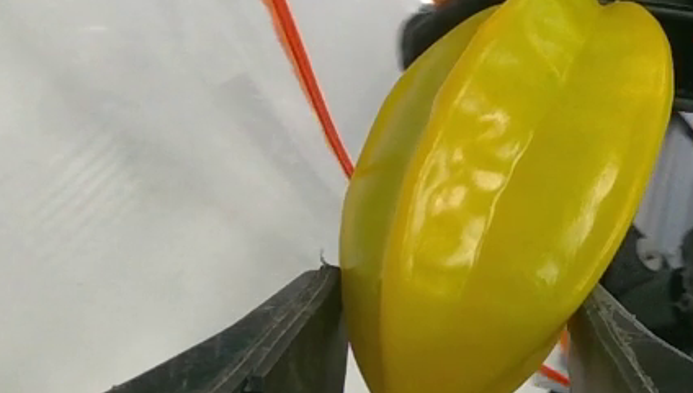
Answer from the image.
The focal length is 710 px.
So how far away from us is point (x=567, y=238) in this picture? Use cm. Roughly is fine. -> 12 centimeters.
Depth of point (x=482, y=25) from the viewer? Use cm. Roughly is fine. -> 13 centimeters.
Point (x=267, y=385) is it farther from camera than point (x=556, y=13)? Reply YES or NO. -> NO.
How far does the camera sit from point (x=652, y=71)? Use cm. Roughly is fine. -> 12 centimeters.
